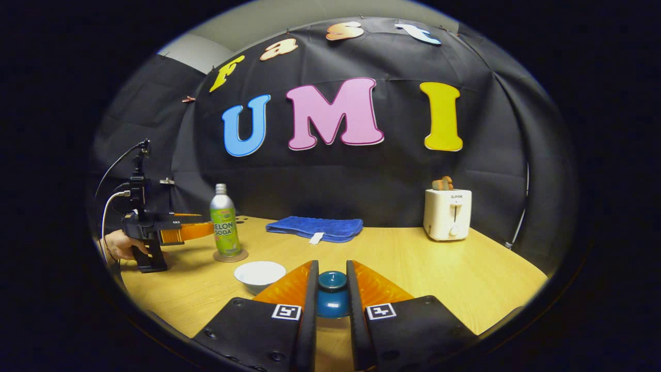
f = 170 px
Locate a folded blue towel and estimate the distance from the camera (centimetres). (Use unknown if it's out of view.)
[315, 228], 61.3 cm
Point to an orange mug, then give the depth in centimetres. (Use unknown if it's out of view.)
unknown
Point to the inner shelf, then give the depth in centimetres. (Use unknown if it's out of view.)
unknown
Where in the image do you see the wooden table, and how far from the camera (in centimetres)? (Use unknown if it's out of view.)
[438, 273], 24.0 cm
